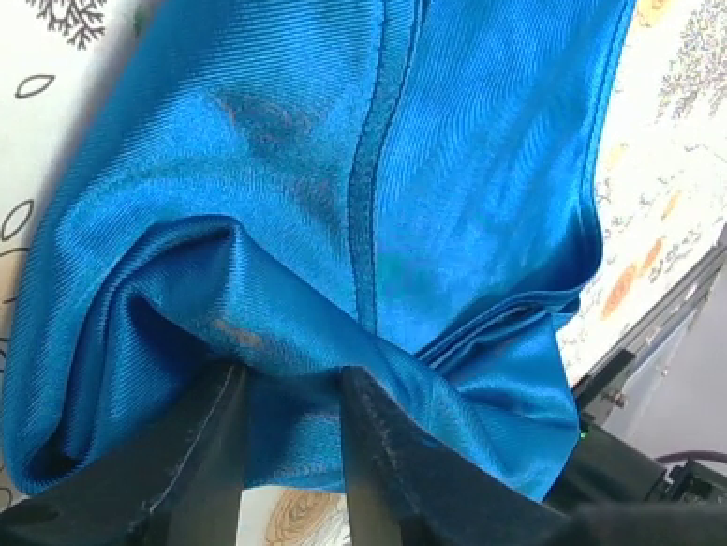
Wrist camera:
lateral delta fingertips to the napkin at pixel [461, 117]
I need it in centimeters.
Right 4.2 centimetres.
Give the along-axis distance from the fingertip plane to the napkin at pixel [461, 117]. I need it in centimeters.
6.8 centimetres.
